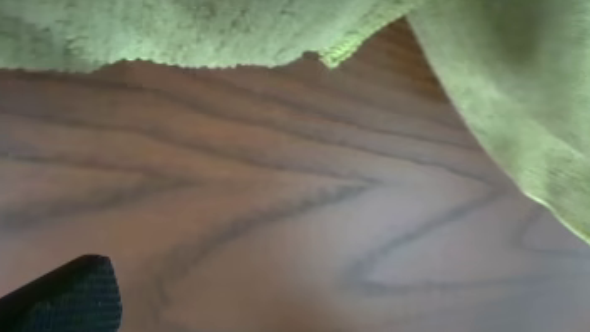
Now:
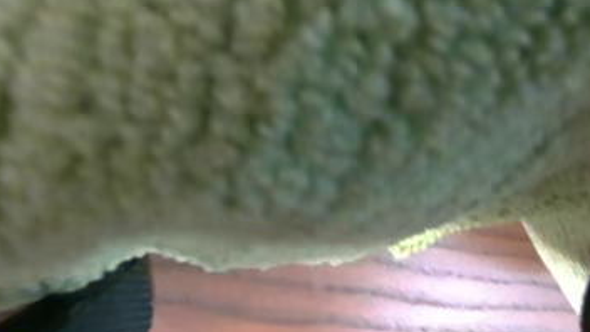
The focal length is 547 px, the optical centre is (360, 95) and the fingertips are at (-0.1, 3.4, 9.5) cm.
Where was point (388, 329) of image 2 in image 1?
[313, 138]
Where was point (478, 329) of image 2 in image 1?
[386, 150]
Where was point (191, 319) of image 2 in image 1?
[162, 106]
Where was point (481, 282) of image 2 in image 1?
[389, 110]
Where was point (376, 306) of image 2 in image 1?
[306, 117]
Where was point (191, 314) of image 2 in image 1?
[163, 102]
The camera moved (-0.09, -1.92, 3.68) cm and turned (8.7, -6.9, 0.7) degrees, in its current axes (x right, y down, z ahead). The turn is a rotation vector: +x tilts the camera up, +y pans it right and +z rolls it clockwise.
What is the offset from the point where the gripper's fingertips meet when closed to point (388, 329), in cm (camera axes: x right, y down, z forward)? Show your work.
Same point in image 1: (313, 138)
Lens distortion: small
Corrected for the turn = (313, 138) rotated by (-8.7, 6.9, -0.7) degrees = (380, 223)
Disparity in y = 223 − 329 = -106 px
Pixels from centre = 223 − 95 = 128 px
Depth = (focal length × move down − pixels from centre × move ahead) ÷ disparity = (547 × (-1.92) − 128 × 3.68) ÷ (-106) = (-1050.24 − 471.04) ÷ (-106) = -1521.28 ÷ (-106) = 14.4 cm
Right of the camera = (x − centre x) × depth ÷ focal length = (388 − 360) × 14.4 ÷ 547 = 0.7 cm
Down from the camera = (y − centre y) × depth ÷ focal length = (329 − 95) × 14.4 ÷ 547 = 6.2 cm
Offset = (right, down, depth) − fingertips = (0.7, 6.2, 14.4) − (-0.1, 3.4, 9.5) = (0.8, 2.8, 4.9) cm
If I closed now, would that point be between the fingertips? no
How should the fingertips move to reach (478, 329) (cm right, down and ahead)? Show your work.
Same point in image 1: (386, 150)
Lens distortion: small
Corrected for the turn = (386, 150) rotated by (-8.7, 6.9, -0.7) degrees = (456, 237)
Disparity in y = 237 − 329 = -92 px
Pixels from centre = 237 − 95 = 142 px
Depth = (focal length × move down − pixels from centre × move ahead) ÷ disparity = (547 × (-1.92) − 142 × 3.68) ÷ (-92) = (-1050.24 − 522.56) ÷ (-92) = -1572.8 ÷ (-92) = 17.1 cm
Right of the camera = (x − centre x) × depth ÷ focal length = (478 − 360) × 17.1 ÷ 547 = 3.7 cm
Down from the camera = (y − centre y) × depth ÷ focal length = (329 − 95) × 17.1 ÷ 547 = 7.3 cm
Offset = (right, down, depth) − fingertips = (3.7, 7.3, 17.1) − (-0.1, 3.4, 9.5) = (3.8, 3.9, 7.6) cm
If I closed now, would that point be between the fingertips? no
